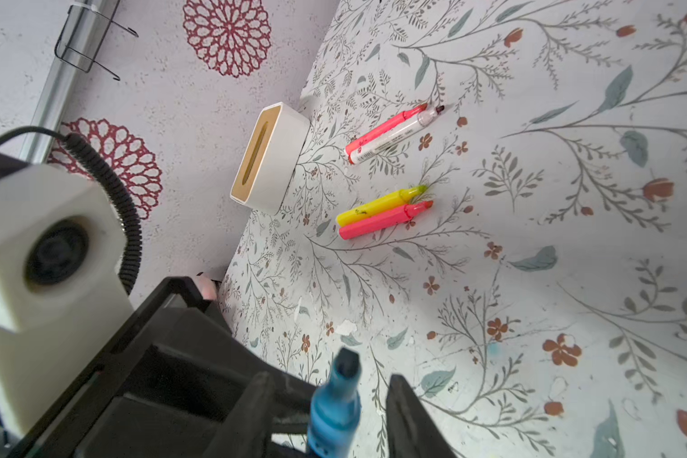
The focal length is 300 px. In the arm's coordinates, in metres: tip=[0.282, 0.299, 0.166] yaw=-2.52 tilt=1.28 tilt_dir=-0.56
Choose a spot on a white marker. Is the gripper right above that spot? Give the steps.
White marker: pixel (423, 118)
Going straight down, the gripper lands at: (535, 415)
Error right in the picture: about -0.004 m
Error up in the picture: about 0.234 m
Picture right, in the arm's axes = (cos(yaw), sin(yaw)) = (cos(-2.52), sin(-2.52)) = (-0.813, -0.582)
Picture up, in the arm's axes = (-sin(yaw), cos(yaw)) = (0.582, -0.813)
Move = error right * picture right + error up * picture up = -0.004 * (-0.813, -0.582) + 0.234 * (0.582, -0.813) = (0.139, -0.188) m
New position = tip + move = (0.282, 0.299) + (0.139, -0.188) = (0.421, 0.111) m
Length of the move = sqrt(0.139^2 + (-0.188)^2) = 0.234 m
Lined up (within 0.02 m)? 0.234 >= 0.02, so no
